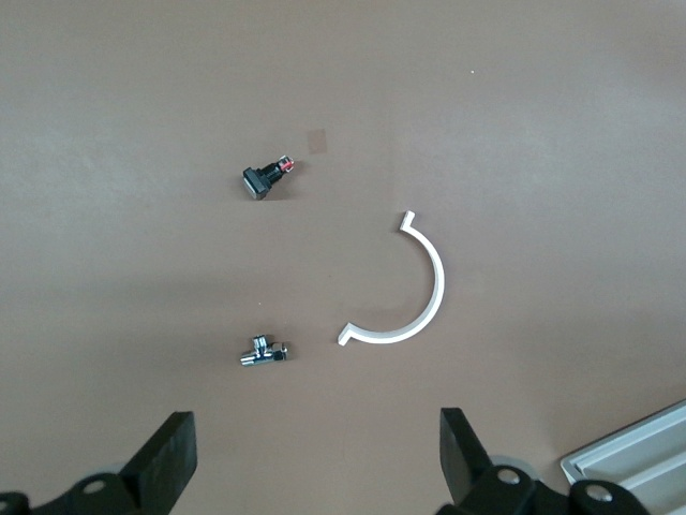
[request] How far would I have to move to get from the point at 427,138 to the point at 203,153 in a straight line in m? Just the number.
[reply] 0.290
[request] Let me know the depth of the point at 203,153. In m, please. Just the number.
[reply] 0.535
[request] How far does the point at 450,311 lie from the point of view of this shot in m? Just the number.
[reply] 0.560
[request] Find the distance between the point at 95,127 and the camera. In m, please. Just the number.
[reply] 0.530
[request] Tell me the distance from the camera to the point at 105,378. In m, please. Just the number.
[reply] 0.566
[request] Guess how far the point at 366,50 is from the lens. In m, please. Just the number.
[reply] 0.523
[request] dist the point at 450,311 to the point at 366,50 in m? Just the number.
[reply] 0.355
